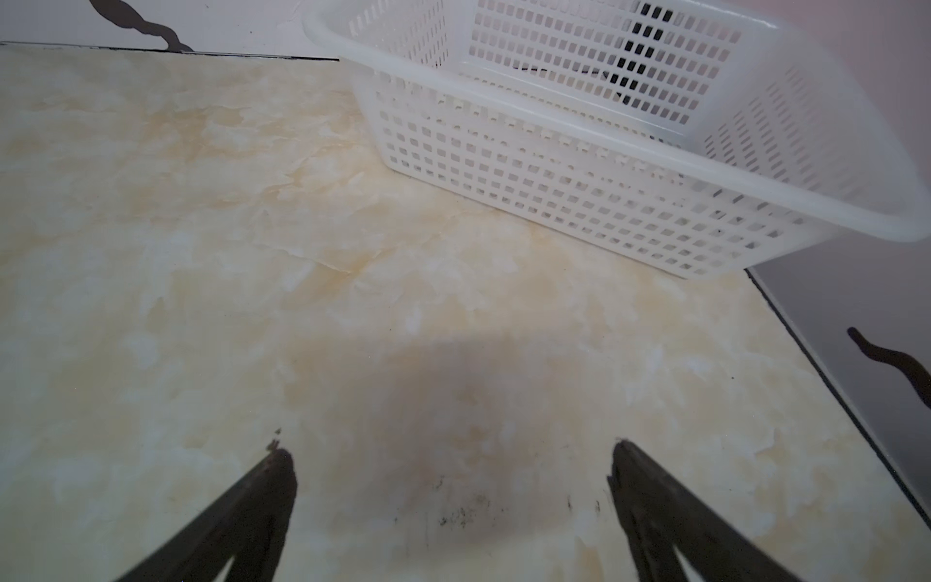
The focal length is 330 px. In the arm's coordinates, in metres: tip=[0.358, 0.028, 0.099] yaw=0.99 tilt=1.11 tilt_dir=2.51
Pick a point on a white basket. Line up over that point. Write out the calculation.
White basket: pixel (554, 166)
Going straight down, the gripper lands at: (440, 502)
Error right in the picture ≈ 0.061 m
Error up in the picture ≈ 0.163 m
Picture right, in the arm's axes = (cos(yaw), sin(yaw)) = (cos(0.99), sin(0.99)) = (0.549, 0.836)
Picture up, in the arm's axes = (-sin(yaw), cos(yaw)) = (-0.836, 0.549)
Move = error right × picture right + error up × picture up = 0.061 × (0.549, 0.836) + 0.163 × (-0.836, 0.549) = (-0.103, 0.140) m
New position = tip + move = (0.358, 0.028) + (-0.103, 0.140) = (0.255, 0.168) m
Distance to move = √((-0.103)² + 0.140²) = 0.174 m
Lined up to begin with (within 0.02 m)? 0.174 ≥ 0.02, so no
